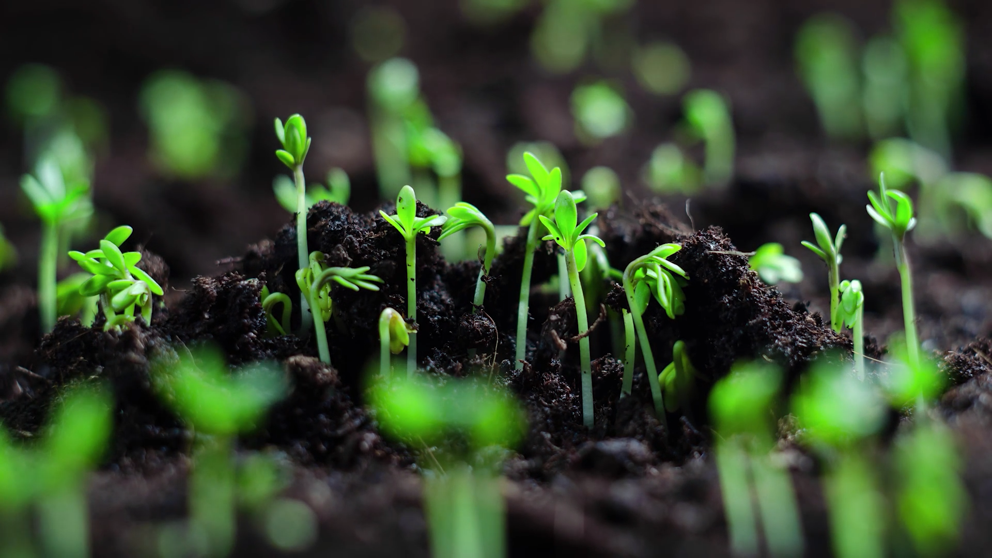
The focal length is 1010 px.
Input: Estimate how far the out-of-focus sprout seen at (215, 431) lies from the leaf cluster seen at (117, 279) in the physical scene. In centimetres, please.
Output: 2.7 centimetres
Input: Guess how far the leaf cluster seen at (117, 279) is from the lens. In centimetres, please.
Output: 12.2 centimetres
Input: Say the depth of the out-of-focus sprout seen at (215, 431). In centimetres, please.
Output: 10.9 centimetres
